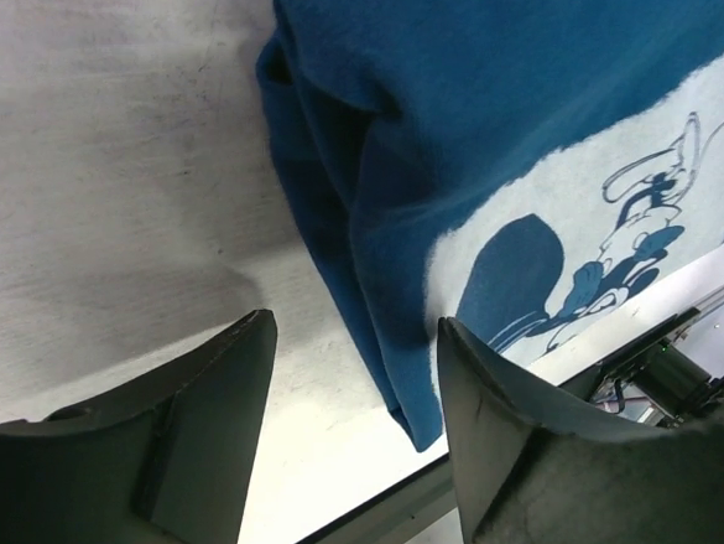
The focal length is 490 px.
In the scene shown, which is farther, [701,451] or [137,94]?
[137,94]

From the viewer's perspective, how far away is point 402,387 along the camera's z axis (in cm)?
16.9

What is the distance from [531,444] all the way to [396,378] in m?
0.104

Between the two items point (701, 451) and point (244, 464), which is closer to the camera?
point (701, 451)

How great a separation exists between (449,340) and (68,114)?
9.8 centimetres

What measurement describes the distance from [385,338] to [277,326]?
0.131ft

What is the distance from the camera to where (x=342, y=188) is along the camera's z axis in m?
0.114

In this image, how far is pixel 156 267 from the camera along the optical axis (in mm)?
126

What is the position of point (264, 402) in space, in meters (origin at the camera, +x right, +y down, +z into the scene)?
(-0.028, 0.037, 0.140)

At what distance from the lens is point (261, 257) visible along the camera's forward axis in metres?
0.143

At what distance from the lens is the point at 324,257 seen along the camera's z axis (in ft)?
0.470

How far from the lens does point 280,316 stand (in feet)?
0.538

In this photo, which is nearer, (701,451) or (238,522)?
(701,451)

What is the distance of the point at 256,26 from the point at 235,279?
0.069m

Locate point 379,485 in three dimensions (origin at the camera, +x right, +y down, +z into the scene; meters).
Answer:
(0.012, 0.142, 0.325)

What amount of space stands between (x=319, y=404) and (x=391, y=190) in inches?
5.26

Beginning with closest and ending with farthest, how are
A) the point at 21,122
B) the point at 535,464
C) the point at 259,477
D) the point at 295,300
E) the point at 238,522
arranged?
the point at 535,464
the point at 21,122
the point at 238,522
the point at 295,300
the point at 259,477

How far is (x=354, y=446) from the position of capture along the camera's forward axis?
264 mm

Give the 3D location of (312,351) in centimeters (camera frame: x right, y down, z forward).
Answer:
(-1.9, 3.0, 18.7)

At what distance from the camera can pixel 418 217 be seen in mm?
118

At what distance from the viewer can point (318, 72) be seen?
90 millimetres

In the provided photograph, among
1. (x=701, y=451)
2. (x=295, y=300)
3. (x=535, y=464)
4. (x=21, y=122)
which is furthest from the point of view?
(x=295, y=300)
